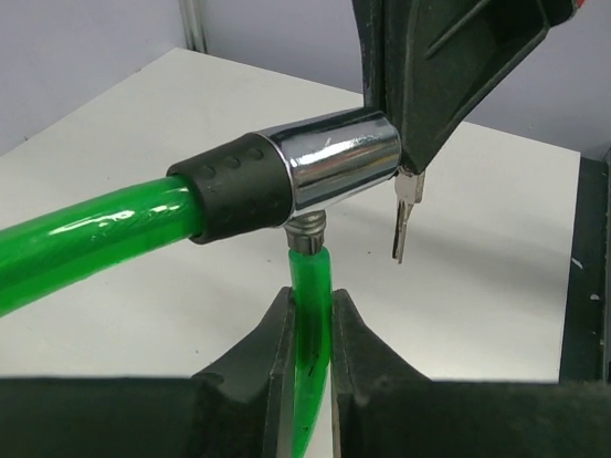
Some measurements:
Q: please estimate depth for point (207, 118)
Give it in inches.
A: 25.2
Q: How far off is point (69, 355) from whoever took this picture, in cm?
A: 38.0
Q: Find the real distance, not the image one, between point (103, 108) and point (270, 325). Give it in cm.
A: 65.3
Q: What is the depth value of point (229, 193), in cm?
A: 8.2
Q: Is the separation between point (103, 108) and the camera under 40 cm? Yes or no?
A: no
